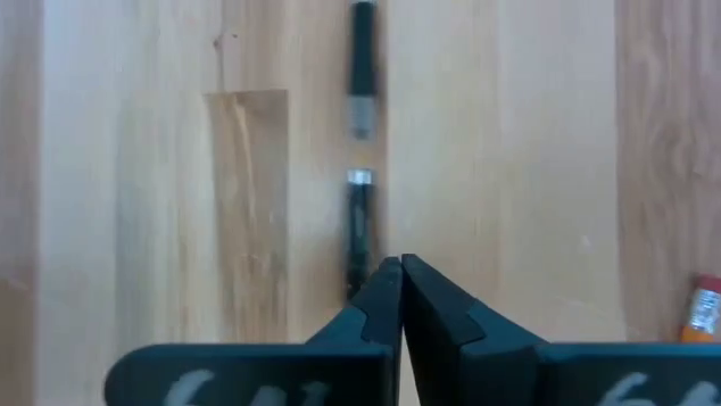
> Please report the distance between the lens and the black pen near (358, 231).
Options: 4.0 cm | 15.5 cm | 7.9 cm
15.5 cm
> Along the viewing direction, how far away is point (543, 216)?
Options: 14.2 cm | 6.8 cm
14.2 cm
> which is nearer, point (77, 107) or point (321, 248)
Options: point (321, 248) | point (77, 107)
point (321, 248)
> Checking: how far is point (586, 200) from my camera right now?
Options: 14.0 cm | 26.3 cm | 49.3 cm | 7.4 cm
14.0 cm
